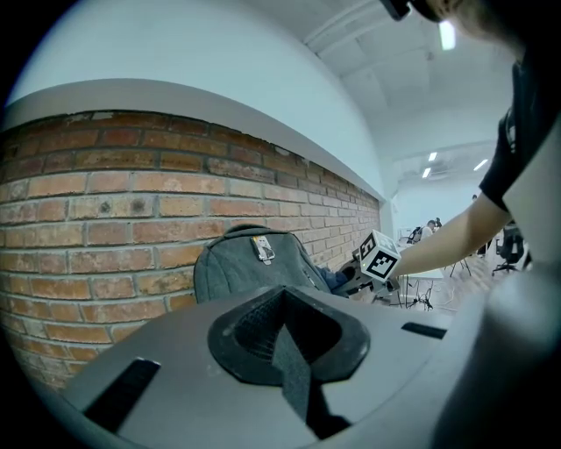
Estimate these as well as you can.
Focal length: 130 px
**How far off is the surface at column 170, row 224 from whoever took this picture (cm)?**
Roughly 25.2 cm.

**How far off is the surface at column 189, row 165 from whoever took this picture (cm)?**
Roughly 28.4 cm.

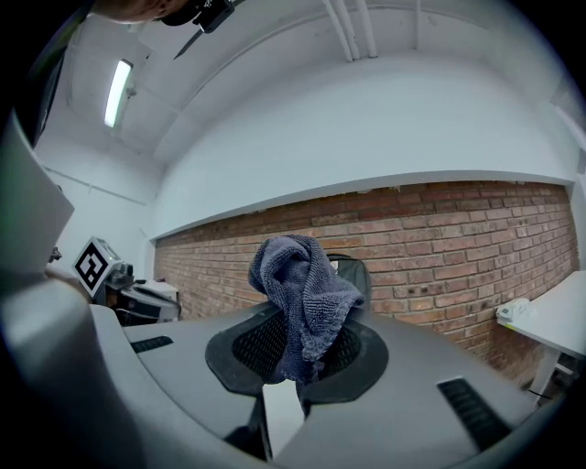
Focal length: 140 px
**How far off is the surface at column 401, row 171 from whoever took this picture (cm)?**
Roughly 44.0 cm.

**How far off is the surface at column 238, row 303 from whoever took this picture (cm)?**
Roughly 81.0 cm.

